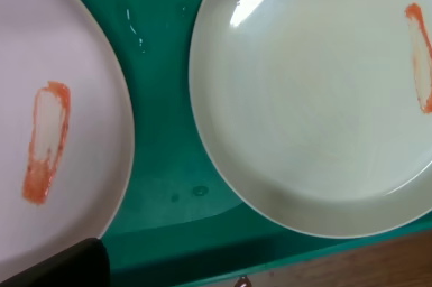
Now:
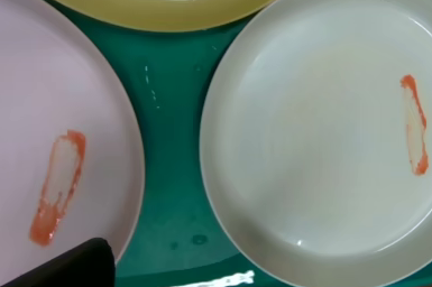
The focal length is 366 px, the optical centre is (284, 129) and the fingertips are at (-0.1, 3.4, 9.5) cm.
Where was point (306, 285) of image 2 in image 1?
[316, 232]
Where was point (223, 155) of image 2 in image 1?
[217, 103]
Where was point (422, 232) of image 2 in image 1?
out of view
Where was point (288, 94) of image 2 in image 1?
[283, 33]
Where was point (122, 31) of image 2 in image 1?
out of view
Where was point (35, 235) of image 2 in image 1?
[28, 194]
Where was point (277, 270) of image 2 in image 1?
[285, 219]
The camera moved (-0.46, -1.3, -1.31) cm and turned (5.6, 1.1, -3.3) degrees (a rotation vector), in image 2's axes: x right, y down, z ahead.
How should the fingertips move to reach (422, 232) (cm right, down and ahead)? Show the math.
In image 1: out of view, so can't triangulate
Depth ≈ 24.3 cm
Right of the camera ≈ 9.3 cm
Down from the camera ≈ 6.9 cm
Offset = (right, down, depth) − fingertips = (9.3, 6.9, 24.3) − (-0.1, 3.4, 9.5) = (9.4, 3.5, 14.8) cm
Would the fingertips close on that exact spot? no
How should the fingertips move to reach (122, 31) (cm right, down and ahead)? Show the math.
In image 1: out of view, so can't triangulate
Depth ≈ 19.0 cm
Right of the camera = (x − centre x) × depth / focal length = (122 − 284) × 19.0 / 366 = -8.4 cm
Down from the camera = (y − centre y) × depth / focal length = (31 − 129) × 19.0 / 366 = -5.1 cm
Offset = (right, down, depth) − fingertips = (-8.4, -5.1, 19.0) − (-0.1, 3.4, 9.5) = (-8.3, -8.5, 9.5) cm
Would the fingertips close on that exact spot? no
